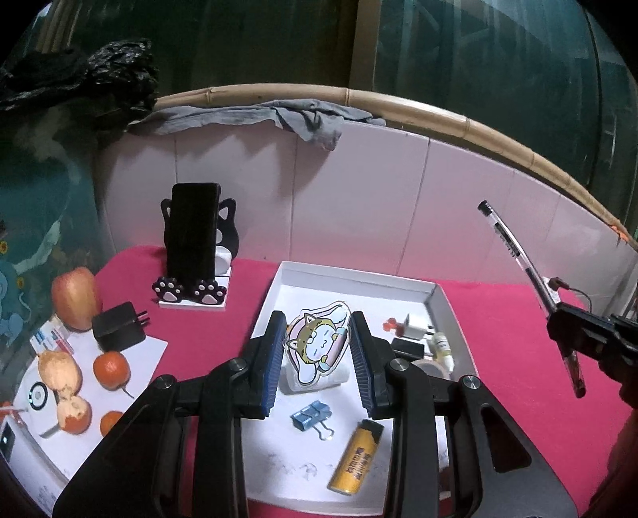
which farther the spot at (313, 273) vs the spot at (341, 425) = spot at (313, 273)
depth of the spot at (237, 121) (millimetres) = 290
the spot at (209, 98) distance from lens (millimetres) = 286
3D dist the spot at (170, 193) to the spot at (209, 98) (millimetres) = 166
